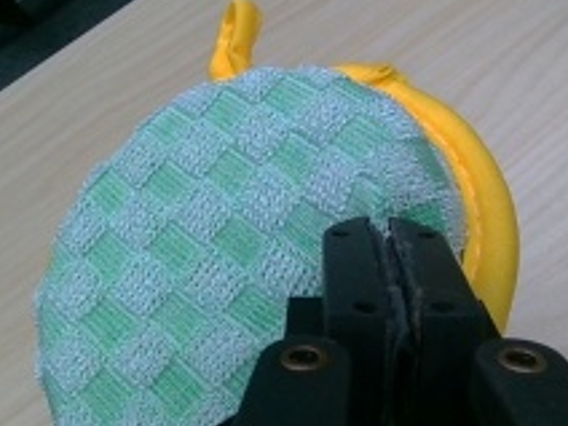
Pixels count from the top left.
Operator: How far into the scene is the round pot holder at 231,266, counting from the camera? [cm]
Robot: 12 cm
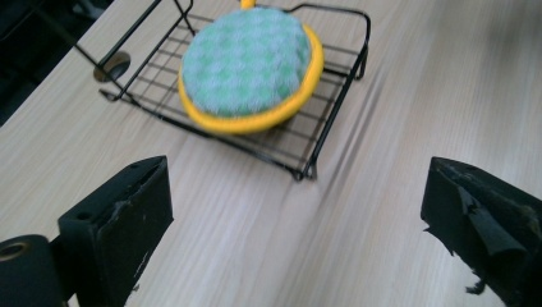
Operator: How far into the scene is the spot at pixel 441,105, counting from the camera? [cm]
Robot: 23 cm
